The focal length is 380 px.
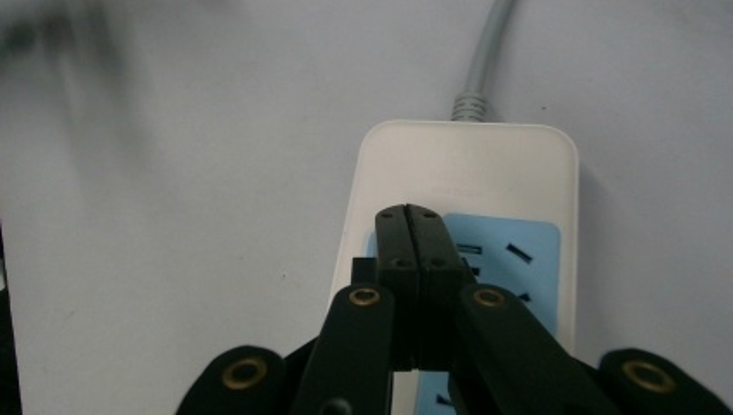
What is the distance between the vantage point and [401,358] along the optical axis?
7.4 cm

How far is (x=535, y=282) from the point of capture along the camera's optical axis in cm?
10.4

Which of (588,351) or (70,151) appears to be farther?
(70,151)

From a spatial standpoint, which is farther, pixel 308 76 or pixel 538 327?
pixel 308 76

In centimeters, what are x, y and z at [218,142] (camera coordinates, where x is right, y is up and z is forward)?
(-7.4, 3.2, 18.8)

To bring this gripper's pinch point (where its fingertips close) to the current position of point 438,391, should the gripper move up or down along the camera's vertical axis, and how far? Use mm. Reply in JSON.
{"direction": "down", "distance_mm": 43}

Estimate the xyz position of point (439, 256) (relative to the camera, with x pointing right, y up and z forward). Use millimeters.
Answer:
(15, -10, 76)

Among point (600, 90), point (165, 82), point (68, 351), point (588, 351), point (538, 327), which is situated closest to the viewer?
point (538, 327)

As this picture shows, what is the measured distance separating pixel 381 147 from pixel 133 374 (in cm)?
14.1

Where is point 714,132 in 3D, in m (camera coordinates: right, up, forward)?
(0.123, 0.026, 0.132)

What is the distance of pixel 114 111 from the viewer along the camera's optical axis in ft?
0.705

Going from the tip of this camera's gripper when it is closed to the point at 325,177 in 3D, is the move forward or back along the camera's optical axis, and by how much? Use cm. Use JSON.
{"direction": "forward", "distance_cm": 5.3}

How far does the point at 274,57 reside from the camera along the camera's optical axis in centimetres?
19.7

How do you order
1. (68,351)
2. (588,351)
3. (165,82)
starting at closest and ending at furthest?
(588,351), (68,351), (165,82)

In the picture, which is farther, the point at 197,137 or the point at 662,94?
the point at 197,137

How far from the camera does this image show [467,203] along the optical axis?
0.381 feet

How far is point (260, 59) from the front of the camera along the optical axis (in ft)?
0.653

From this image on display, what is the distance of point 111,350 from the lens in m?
0.165

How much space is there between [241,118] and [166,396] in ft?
0.422

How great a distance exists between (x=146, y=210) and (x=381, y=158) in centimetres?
12.8

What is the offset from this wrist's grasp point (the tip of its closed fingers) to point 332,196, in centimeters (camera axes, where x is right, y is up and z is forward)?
(-2.3, 1.1, 4.9)

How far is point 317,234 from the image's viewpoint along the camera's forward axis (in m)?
0.158

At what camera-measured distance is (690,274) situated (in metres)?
0.120

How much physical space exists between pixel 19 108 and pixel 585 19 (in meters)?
0.323

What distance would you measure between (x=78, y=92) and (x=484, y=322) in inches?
10.70

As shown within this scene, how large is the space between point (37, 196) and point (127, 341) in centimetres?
11.0

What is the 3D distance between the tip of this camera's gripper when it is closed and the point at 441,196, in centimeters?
1.9
